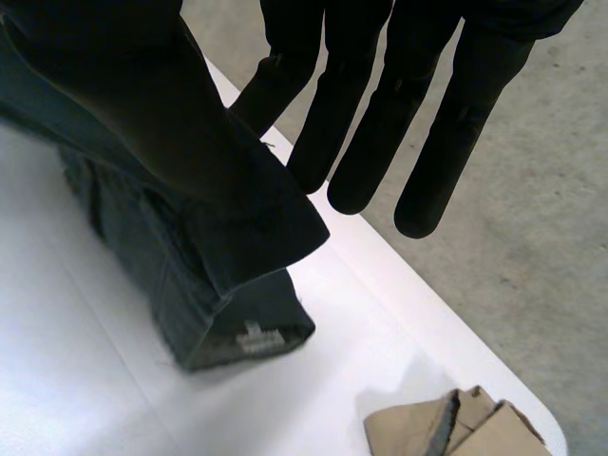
[request] Between point 397,307 and point 215,405, what's the distance (centimetres)?
[reply] 34.1cm
[request] Of point 215,405 and point 386,193, is the latter farther from the camera? Return a boolean.
[reply] true
[request] in the picture how much farther away point 562,82 is than point 89,408
Report lengths in centimetres.
[reply] 26.2cm
[request] What's farther from the viewpoint: point 533,275 or point 208,389?
[reply] point 533,275
